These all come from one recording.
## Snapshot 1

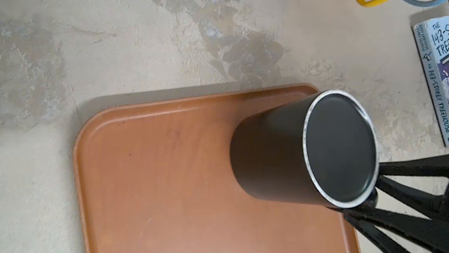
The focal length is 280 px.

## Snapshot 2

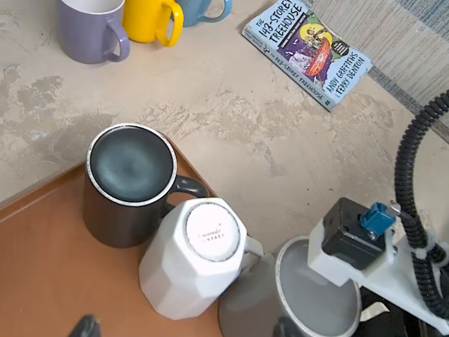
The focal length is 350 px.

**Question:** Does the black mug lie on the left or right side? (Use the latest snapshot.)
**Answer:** left

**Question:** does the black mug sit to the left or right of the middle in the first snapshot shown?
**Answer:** right

